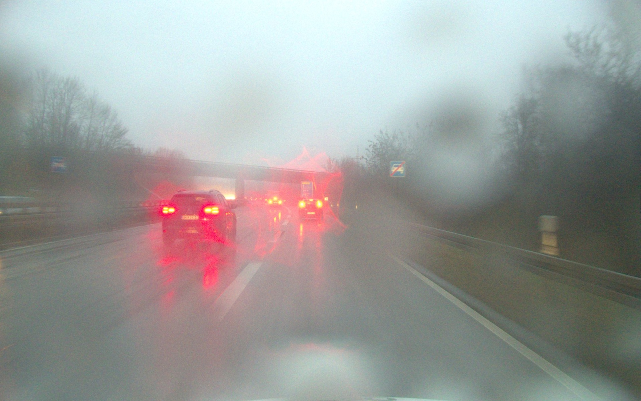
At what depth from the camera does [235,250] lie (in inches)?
588

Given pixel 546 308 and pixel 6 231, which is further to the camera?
pixel 6 231

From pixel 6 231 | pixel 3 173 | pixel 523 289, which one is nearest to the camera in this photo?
pixel 523 289

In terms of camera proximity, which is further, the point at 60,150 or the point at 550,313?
the point at 60,150

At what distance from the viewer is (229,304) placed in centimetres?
775

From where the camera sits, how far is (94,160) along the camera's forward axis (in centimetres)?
2233

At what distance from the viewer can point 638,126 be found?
16.6 meters

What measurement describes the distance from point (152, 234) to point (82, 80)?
33.8 ft

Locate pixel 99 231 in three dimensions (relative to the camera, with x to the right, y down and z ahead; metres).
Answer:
(-9.46, 1.36, 22.56)

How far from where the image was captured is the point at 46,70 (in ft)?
69.7

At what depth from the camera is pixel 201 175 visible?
589 inches

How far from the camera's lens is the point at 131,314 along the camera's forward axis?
22.9 feet

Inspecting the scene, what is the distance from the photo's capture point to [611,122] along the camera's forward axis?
2041cm

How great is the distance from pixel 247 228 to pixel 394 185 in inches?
339

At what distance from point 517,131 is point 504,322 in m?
17.1

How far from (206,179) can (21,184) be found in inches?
428

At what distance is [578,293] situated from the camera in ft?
26.8

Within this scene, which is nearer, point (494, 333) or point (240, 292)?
point (494, 333)

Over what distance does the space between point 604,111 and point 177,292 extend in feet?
53.9

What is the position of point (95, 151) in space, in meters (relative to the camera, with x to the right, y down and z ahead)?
(-9.55, -1.80, 22.36)

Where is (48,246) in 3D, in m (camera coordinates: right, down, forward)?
(-11.13, 1.88, 21.64)

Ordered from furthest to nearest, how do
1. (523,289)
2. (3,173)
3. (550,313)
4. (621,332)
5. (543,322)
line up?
(3,173), (523,289), (550,313), (543,322), (621,332)

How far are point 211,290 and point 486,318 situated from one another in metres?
9.45
